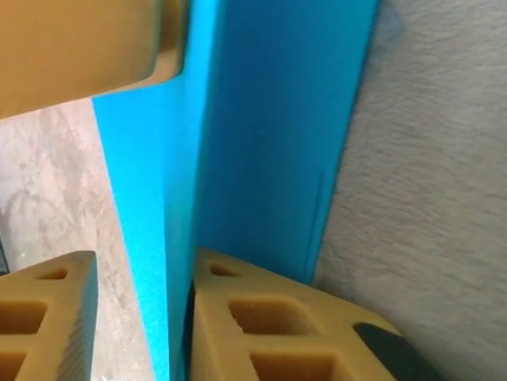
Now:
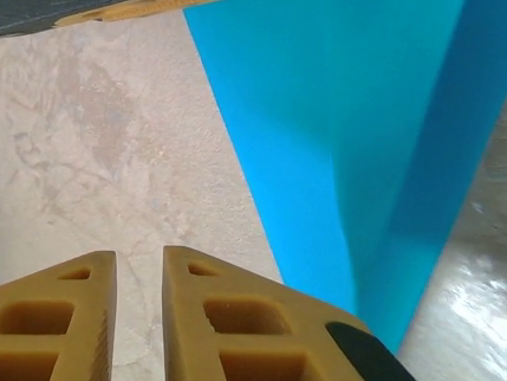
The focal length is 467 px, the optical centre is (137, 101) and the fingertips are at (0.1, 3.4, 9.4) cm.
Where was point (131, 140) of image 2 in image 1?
[85, 190]
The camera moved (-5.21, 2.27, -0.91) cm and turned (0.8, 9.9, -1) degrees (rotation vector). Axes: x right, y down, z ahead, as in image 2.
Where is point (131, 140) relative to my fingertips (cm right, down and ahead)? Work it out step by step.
Same point in image 1: (85, 190)
Lens distortion: small
Corrected for the turn = (85, 190) rotated by (-0.8, -9.9, 1) degrees = (-1, 198)
Parallax in x = -1 - 131 = -132 px
Pixels from centre = -1 - 137 = -138 px
Depth = (focal length * move right - pixels from centre * move ahead) / parallax = (467 * (-5.21) - (-138) * (-0.91)) / (-132) = (-2433.07 - 125.58) / (-132) = -2558.65 / (-132) = 19.4 cm
Right of the camera = (x - centre x) * depth / focal length = (131 - 137) * 19.4 / 467 = -0.2 cm
Down from the camera = (y - centre y) * depth / focal length = (140 - 101) * 19.4 / 467 = 1.6 cm
Offset = (right, down, depth) - fingertips = (-0.2, 1.6, 19.4) - (0.1, 3.4, 9.4) = (-0.3, -1.8, 10.0) cm
Between the fingers? no
